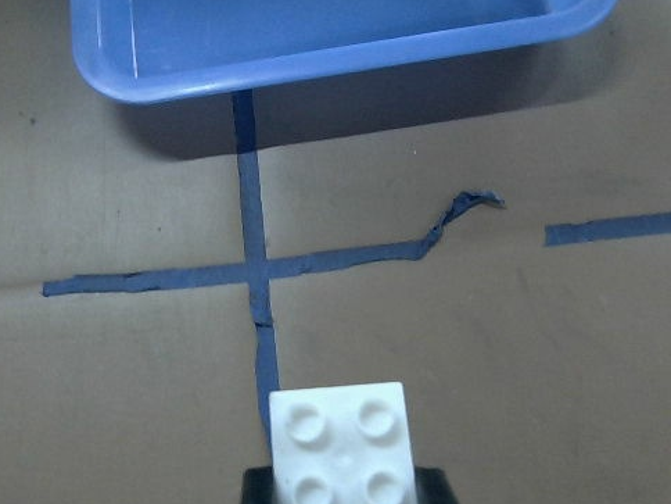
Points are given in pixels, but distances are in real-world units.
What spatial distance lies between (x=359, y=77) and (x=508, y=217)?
4.07 inches

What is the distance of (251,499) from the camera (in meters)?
0.137

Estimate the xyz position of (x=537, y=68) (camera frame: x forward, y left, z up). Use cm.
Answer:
(33.6, -10.2, 9.2)

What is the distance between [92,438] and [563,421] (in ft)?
0.665

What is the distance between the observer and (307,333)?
0.949 feet

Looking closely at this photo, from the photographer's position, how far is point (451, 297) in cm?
29.5

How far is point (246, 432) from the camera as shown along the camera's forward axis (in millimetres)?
274

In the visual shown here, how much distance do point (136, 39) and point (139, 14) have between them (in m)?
0.016

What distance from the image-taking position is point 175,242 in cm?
30.4

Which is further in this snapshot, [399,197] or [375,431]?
[399,197]

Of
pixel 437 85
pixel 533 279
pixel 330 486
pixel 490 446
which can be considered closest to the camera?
pixel 330 486

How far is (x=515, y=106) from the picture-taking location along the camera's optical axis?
329 millimetres

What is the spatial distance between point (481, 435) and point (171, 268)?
0.157m

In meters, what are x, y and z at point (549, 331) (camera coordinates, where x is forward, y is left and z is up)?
(0.290, -0.094, -0.035)

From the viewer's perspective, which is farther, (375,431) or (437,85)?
(437,85)

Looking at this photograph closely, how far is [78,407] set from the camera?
27.7 cm

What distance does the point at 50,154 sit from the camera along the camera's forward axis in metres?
0.320

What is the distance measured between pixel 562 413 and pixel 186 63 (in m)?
0.250

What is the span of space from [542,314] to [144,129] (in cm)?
21.2

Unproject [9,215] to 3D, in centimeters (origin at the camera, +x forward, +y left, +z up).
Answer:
(30.8, 16.0, 1.8)

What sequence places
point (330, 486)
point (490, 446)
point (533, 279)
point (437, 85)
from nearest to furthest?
1. point (330, 486)
2. point (490, 446)
3. point (533, 279)
4. point (437, 85)

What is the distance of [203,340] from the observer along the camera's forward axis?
11.32 inches

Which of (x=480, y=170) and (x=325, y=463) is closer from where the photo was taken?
(x=325, y=463)
